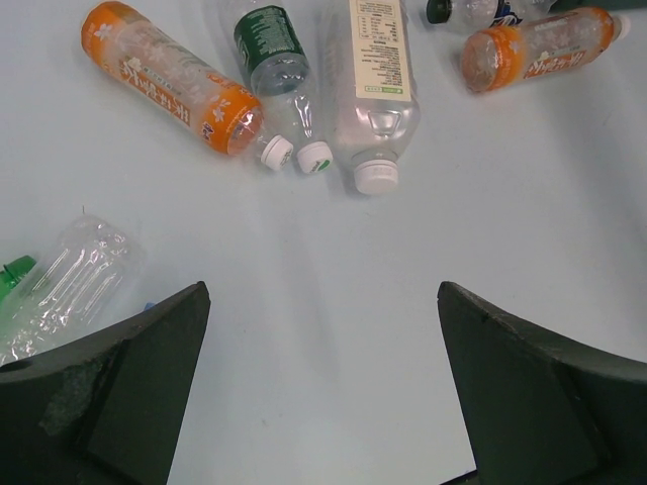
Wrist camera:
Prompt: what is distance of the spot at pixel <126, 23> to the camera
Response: 34.6 cm

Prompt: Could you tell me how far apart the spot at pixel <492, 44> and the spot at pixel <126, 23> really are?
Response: 35.6 cm

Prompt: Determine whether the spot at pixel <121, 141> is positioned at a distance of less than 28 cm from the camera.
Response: no

